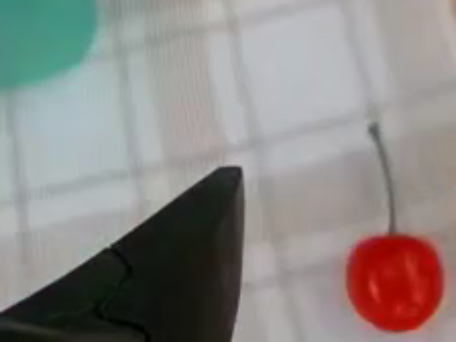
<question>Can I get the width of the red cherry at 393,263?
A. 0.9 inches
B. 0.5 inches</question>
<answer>A</answer>
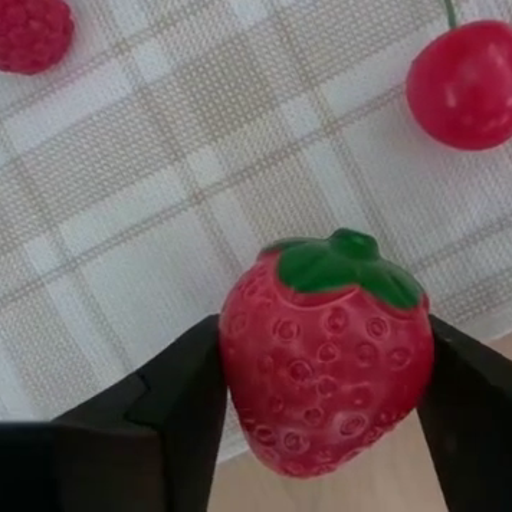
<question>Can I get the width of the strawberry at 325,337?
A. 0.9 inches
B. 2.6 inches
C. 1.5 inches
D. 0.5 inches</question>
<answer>C</answer>
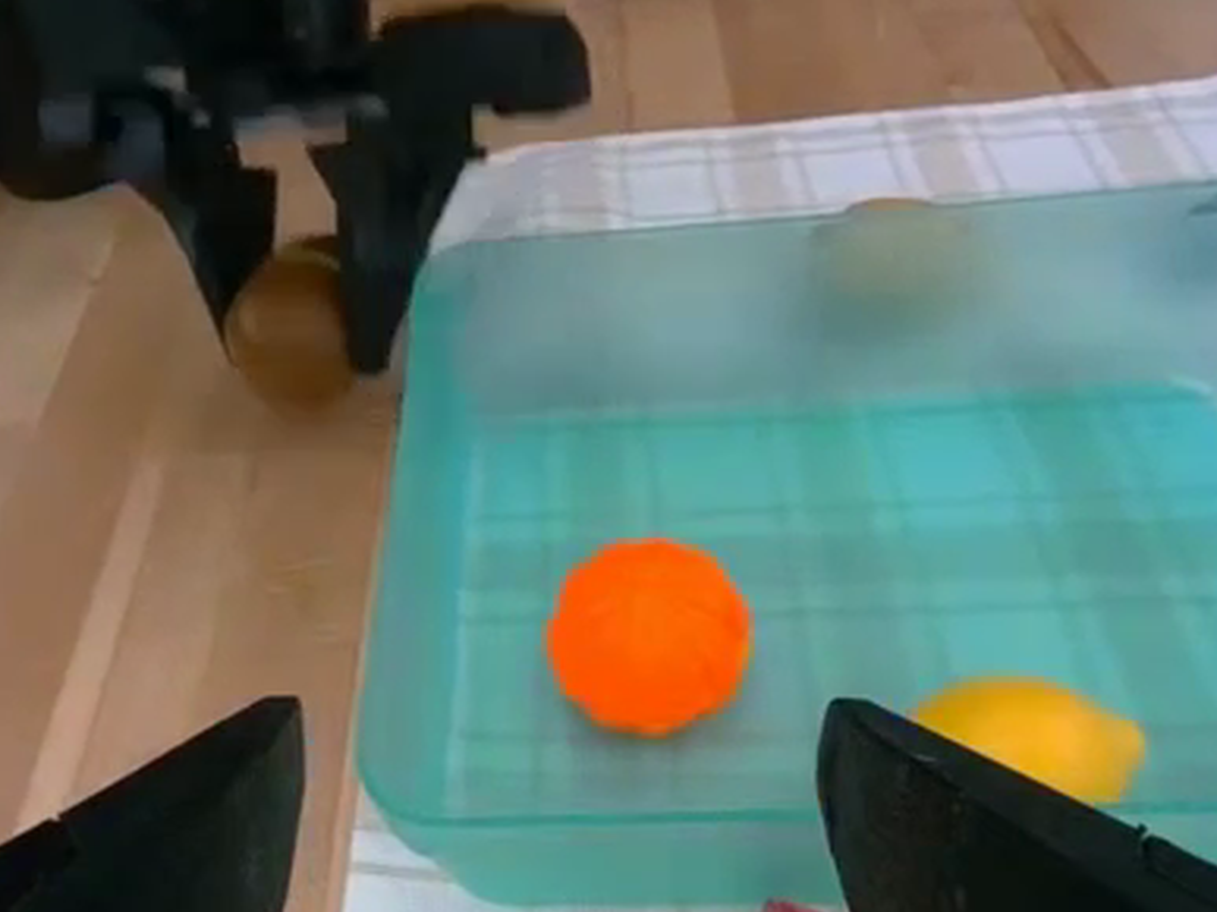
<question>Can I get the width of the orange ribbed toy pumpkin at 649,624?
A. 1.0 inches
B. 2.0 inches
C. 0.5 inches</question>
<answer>B</answer>
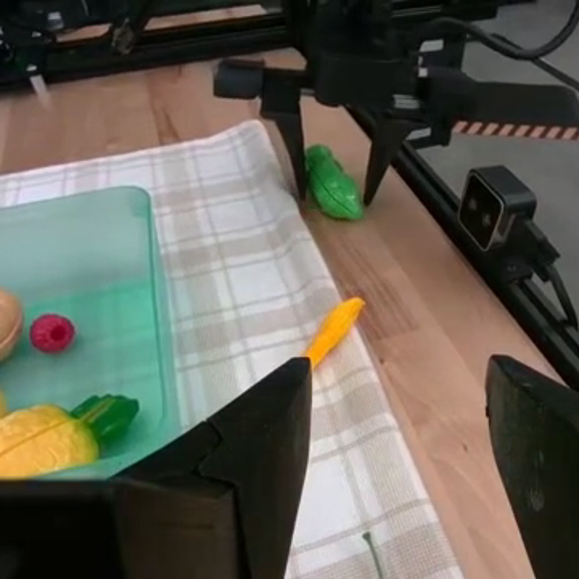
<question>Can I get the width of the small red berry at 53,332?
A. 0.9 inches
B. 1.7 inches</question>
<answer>A</answer>
